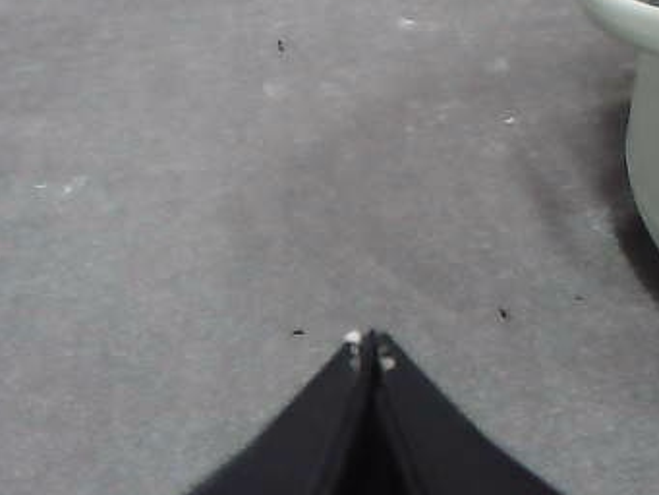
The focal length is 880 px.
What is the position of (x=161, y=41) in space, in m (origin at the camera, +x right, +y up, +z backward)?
(-0.100, 0.123, -0.522)

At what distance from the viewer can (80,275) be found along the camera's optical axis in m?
0.347

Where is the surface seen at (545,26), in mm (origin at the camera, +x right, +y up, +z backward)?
(123, 126, -488)

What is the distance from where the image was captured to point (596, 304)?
0.303 metres

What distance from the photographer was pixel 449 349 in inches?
11.58

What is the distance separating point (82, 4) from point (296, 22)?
155 millimetres

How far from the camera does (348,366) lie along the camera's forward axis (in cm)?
11.8

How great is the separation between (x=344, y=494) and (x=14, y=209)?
1.053 ft

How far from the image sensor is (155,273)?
1.128 ft

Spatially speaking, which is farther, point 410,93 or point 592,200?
point 410,93

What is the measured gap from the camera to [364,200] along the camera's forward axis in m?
0.368

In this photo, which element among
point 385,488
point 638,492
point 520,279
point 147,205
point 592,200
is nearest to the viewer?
point 385,488

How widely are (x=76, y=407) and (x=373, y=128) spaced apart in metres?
0.192

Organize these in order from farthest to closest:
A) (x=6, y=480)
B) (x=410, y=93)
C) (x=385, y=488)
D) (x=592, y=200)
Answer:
(x=410, y=93) → (x=592, y=200) → (x=6, y=480) → (x=385, y=488)

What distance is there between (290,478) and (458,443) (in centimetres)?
1.9

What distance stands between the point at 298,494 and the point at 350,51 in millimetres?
423

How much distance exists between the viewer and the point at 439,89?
1.446 ft

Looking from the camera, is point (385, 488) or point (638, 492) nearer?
point (385, 488)

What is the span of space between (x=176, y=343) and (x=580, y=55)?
27.1 centimetres

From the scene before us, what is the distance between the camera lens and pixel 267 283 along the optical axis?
1.088ft

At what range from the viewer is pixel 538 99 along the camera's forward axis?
42.1 centimetres

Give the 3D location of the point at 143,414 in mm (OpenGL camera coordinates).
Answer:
(-59, -53, -287)

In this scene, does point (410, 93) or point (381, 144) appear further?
point (410, 93)
